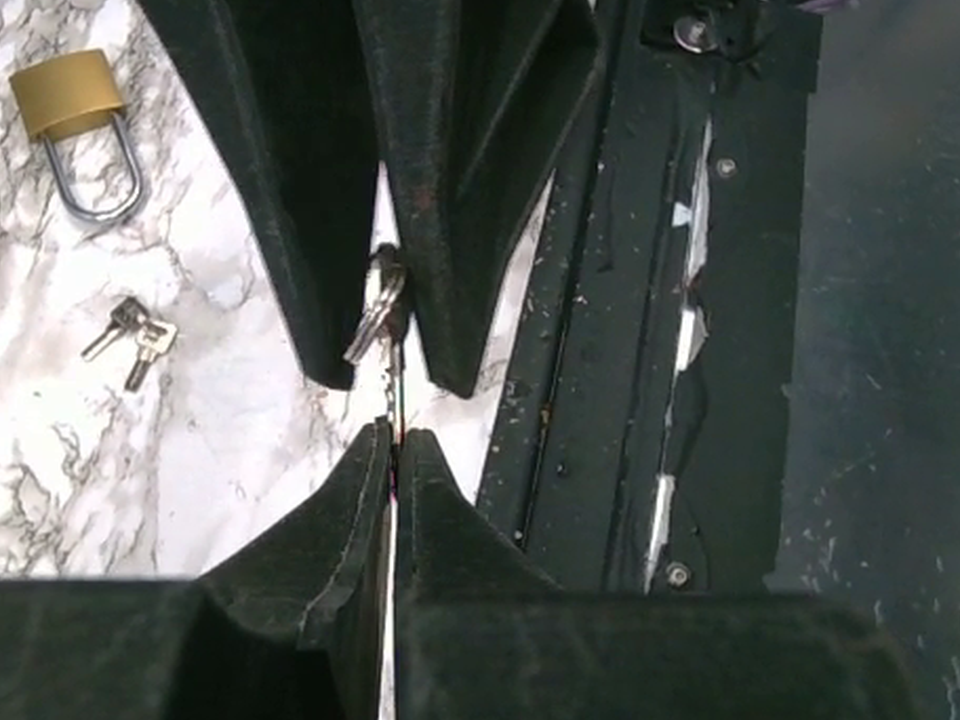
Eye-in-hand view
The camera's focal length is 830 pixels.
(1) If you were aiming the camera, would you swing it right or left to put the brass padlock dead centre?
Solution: Left.
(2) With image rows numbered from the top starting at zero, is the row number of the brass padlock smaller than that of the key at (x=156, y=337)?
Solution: Yes.
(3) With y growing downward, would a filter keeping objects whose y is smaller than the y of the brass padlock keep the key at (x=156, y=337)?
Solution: No.
